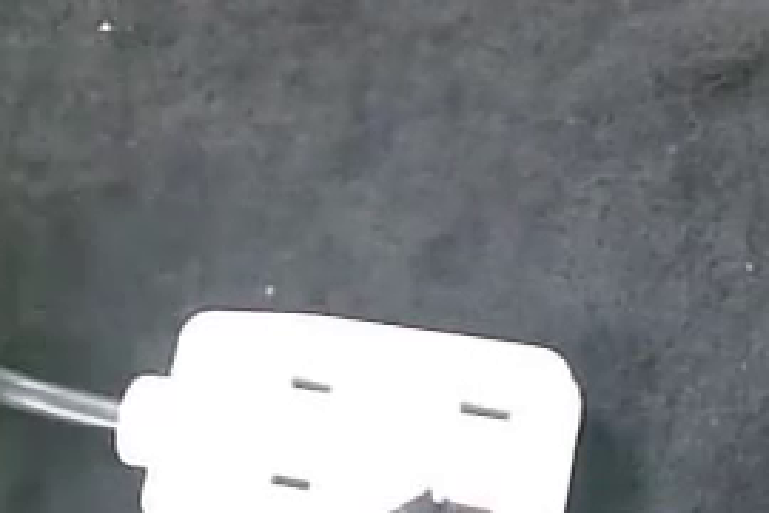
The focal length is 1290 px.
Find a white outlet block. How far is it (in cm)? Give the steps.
Position in the image: (351, 446)
Opposite edges: (123, 403), (571, 483)
Span in pixels = √((571 − 123)² + (483 − 403)²) = 455 px
True span ≈ 5.8 cm
Distance from the camera = focal length × true span ÷ span in pixels = 1290 × 5.8 ÷ 455 = 16.4 cm
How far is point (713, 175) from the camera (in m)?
0.172
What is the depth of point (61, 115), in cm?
18.6
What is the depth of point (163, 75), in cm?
18.5
